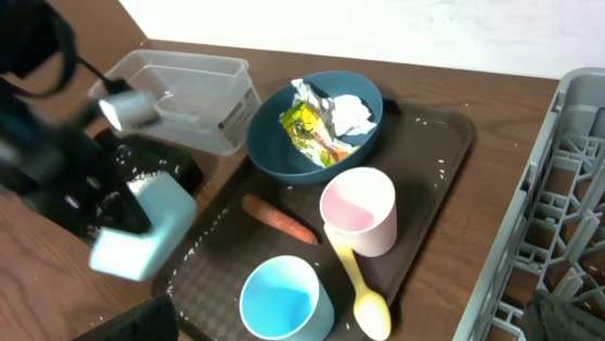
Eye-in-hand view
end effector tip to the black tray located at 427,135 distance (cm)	42
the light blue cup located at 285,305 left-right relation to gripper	left
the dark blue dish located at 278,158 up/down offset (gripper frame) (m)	down 0.10
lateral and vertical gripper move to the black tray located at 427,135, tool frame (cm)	right 11; down 6
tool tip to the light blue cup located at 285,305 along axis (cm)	21
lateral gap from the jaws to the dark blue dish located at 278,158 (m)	left 0.10
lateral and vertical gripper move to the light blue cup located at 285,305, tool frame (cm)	left 6; down 18
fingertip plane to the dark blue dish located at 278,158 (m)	0.42
